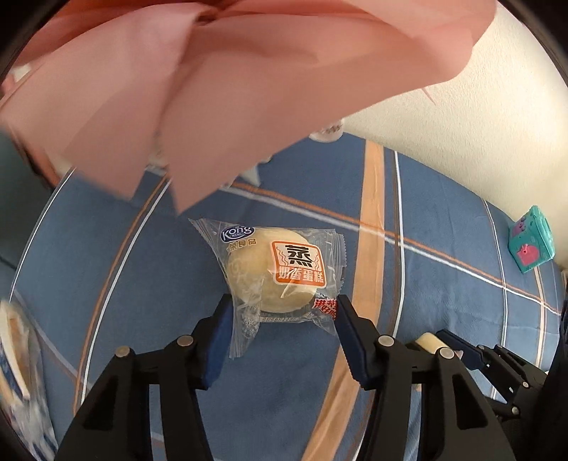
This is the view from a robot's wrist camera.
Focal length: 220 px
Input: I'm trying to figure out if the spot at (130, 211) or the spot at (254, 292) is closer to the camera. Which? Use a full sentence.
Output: The spot at (130, 211) and the spot at (254, 292) differ in depth, and the closer of them is the spot at (254, 292).
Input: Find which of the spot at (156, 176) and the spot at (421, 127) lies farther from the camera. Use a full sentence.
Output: Comparing the spot at (421, 127) and the spot at (156, 176), the more distant object is the spot at (421, 127).
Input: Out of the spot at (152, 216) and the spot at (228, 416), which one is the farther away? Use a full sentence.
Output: Comparing how far the spot at (152, 216) and the spot at (228, 416) are from the camera, the farther is the spot at (152, 216).
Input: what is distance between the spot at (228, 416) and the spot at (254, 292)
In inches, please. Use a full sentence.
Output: From the spot at (228, 416) to the spot at (254, 292) it is 3.7 inches.
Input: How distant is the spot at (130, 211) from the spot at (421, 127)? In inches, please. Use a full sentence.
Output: The vector from the spot at (421, 127) to the spot at (130, 211) has a length of 14.5 inches.
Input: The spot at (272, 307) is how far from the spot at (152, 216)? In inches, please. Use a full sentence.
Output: The vector from the spot at (152, 216) to the spot at (272, 307) has a length of 5.3 inches.
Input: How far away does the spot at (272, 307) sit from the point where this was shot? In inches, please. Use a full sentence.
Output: The estimated depth of the spot at (272, 307) from the camera is 3.9 inches.
